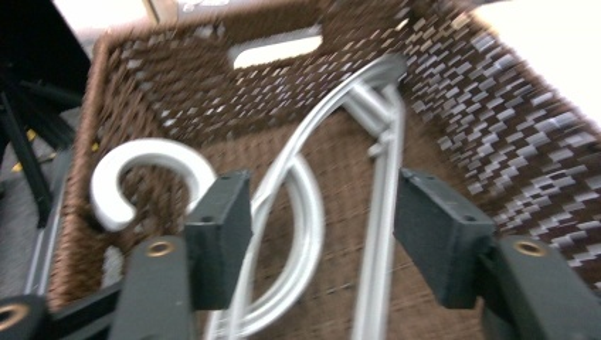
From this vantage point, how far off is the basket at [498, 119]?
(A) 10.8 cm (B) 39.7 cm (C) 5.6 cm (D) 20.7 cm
D
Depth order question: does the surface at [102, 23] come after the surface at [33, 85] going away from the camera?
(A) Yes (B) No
A
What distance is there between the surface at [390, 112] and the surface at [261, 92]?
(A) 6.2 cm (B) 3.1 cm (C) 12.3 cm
C
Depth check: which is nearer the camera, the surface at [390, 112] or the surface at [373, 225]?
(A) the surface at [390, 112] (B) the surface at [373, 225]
B
